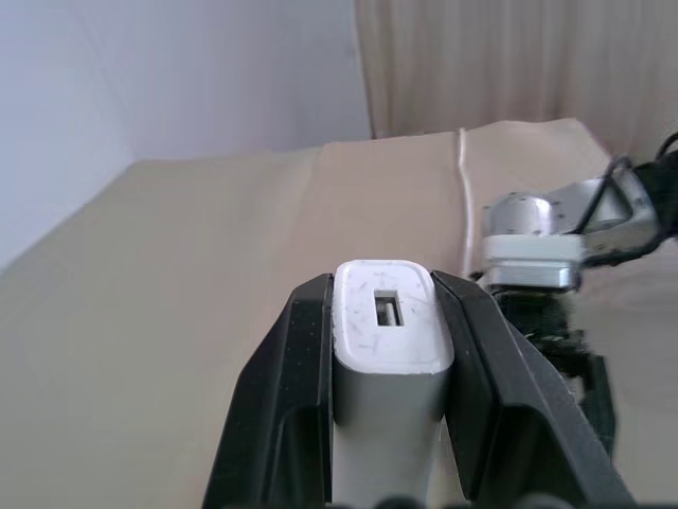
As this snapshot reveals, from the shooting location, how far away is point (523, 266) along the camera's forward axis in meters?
0.22

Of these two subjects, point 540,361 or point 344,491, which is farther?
point 344,491

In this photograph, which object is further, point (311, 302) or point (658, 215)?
point (658, 215)

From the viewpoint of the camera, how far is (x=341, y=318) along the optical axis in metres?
0.08

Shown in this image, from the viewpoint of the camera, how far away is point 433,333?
7.7cm

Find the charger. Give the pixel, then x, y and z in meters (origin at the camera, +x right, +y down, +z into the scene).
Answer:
(388, 339), at (0.009, 0.015, 0.075)

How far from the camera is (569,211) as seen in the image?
0.29 m

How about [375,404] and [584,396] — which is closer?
[375,404]

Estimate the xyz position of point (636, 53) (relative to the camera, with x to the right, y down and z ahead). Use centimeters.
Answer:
(88.8, -60.6, 123.2)

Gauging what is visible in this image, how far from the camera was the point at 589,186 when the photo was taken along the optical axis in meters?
0.30

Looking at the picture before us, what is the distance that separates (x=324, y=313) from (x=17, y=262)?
25.97 inches

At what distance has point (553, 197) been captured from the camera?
0.31 m

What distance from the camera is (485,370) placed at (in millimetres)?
63

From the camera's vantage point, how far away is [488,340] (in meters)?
0.07

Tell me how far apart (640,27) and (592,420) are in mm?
1436

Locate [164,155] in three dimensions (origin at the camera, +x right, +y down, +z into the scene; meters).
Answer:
(-0.369, -0.213, 0.878)

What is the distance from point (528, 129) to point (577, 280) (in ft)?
1.53

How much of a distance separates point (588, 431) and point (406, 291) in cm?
4.0
